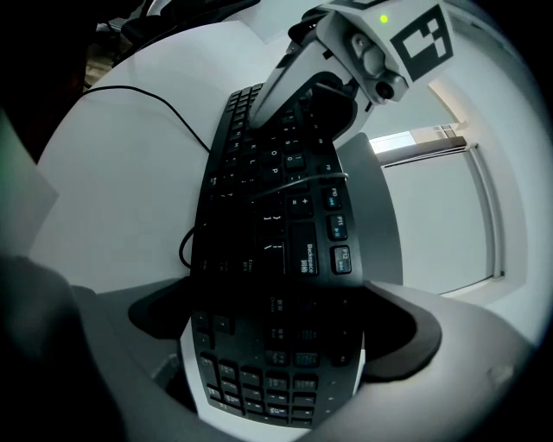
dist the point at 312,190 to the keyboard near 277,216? 3.5 cm
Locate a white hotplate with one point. not in the image
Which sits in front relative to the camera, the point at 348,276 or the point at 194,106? the point at 348,276
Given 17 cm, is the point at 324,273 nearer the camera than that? yes
